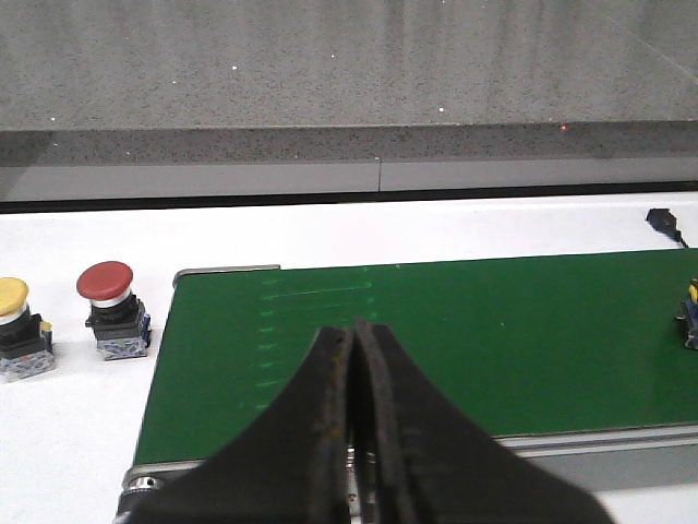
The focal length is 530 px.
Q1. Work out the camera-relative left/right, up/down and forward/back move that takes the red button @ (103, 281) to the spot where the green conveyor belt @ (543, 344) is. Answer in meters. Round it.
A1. right 0.30, down 0.04, back 0.04

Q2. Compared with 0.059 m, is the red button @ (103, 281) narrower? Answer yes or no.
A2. yes

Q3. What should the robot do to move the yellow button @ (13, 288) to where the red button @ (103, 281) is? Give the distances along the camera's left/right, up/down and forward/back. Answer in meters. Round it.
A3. right 0.06, up 0.00, forward 0.01

